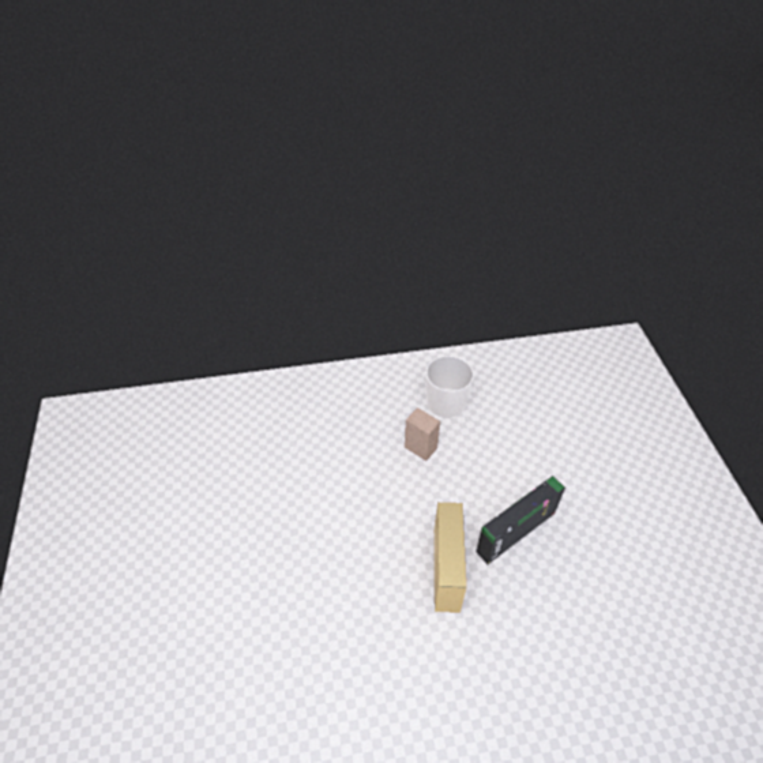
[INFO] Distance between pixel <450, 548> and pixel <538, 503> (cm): 11.4
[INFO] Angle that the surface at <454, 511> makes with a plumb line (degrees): 90
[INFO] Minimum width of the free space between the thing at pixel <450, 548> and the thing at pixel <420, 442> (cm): 9.4
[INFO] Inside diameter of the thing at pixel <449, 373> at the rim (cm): 5.8
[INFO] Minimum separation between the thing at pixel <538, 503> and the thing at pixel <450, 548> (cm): 1.9
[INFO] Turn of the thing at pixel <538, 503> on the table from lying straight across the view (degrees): 37
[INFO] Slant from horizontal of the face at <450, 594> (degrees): 90
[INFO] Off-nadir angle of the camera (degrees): 41
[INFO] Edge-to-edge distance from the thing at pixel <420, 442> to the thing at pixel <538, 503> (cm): 12.6
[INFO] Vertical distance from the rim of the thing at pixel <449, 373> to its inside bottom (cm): 5.8
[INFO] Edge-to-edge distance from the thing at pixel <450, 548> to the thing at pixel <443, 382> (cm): 15.8
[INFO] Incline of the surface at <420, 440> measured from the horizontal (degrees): 90
